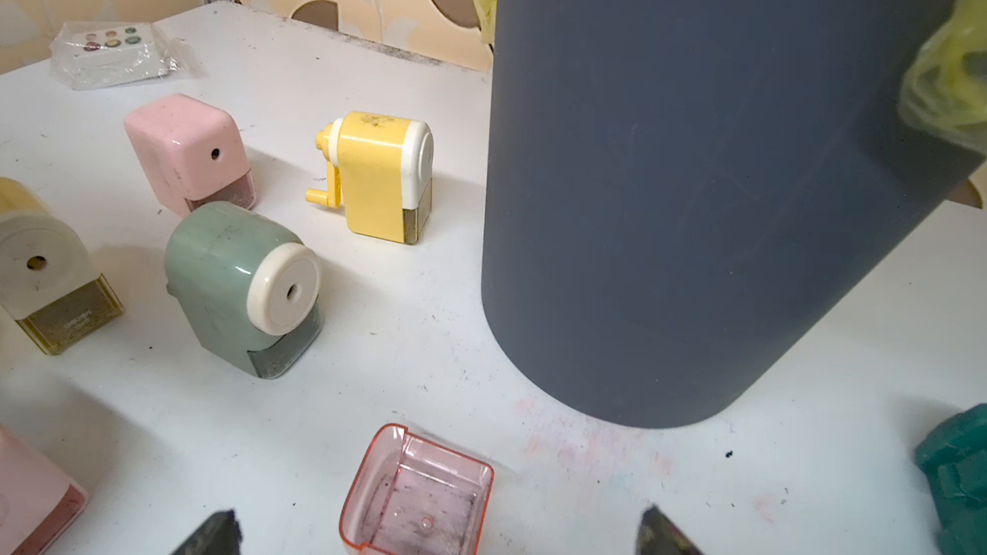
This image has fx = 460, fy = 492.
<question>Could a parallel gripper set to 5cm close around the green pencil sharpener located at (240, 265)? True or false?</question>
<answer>false</answer>
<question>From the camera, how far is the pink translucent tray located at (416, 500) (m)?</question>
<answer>The camera is 0.239m from the pink translucent tray located at (416, 500).</answer>
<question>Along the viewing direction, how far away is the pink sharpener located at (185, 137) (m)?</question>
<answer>Close to 0.323m.</answer>
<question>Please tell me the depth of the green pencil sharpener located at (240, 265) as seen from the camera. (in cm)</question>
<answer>23.2cm, roughly.</answer>
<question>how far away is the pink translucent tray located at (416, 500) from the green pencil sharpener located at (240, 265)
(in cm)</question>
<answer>My estimate is 14.6cm.</answer>
